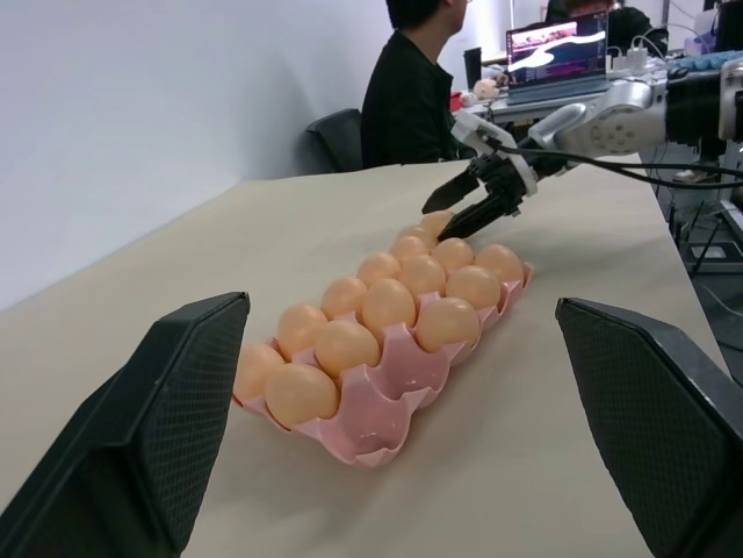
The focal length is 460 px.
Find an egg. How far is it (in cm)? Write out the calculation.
Pixel: (300, 392)
Endpoints: (265, 401), (333, 384)
Span in pixels = √((333 - 265)² + (401 - 384)²) = 70 px
True span ≈ 3.8 cm
Depth = focal length × true span / span in pixels = 460 × 3.8 / 70 = 25.0 cm
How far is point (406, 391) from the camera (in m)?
0.27
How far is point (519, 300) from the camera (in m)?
0.37
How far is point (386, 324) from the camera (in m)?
0.29
